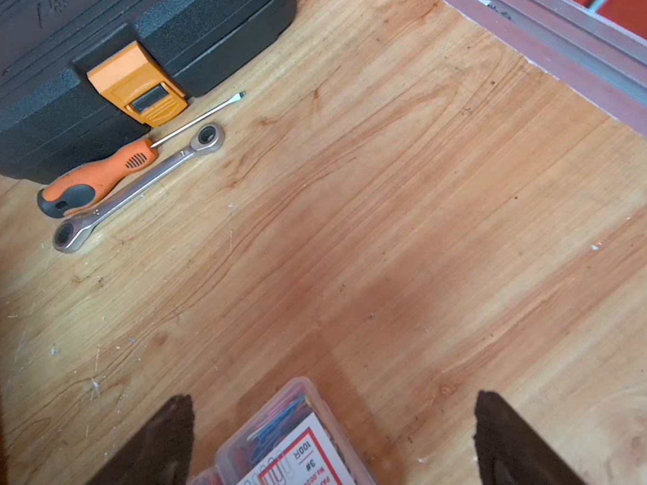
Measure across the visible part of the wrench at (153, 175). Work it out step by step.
Real size ≈ 13.9 cm
Opposite edges: (54, 247), (221, 128)
Apparent size = √((221 - 54)² + (247 - 128)²) = 205 px
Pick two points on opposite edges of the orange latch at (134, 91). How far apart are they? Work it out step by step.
Real size ≈ 3.7 cm
Opposite edges: (117, 107), (160, 68)
Apparent size = √((160 - 117)² + (107 - 68)²) = 58 px
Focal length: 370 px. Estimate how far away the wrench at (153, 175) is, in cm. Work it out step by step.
Depth = focal length × real size / apparent size = 370 × 13.9 / 205 = 25.1 cm
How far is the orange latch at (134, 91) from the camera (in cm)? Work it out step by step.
Depth = focal length × real size / apparent size = 370 × 3.7 / 58 = 23.6 cm
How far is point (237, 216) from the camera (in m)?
0.230
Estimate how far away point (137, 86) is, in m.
0.235
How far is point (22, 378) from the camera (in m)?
0.232
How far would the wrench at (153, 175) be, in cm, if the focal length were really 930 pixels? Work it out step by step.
Depth = focal length × real size / apparent size = 930 × 13.9 / 205 = 63.1 cm
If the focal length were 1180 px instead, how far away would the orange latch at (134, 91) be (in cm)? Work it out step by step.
Depth = focal length × real size / apparent size = 1180 × 3.7 / 58 = 75.3 cm
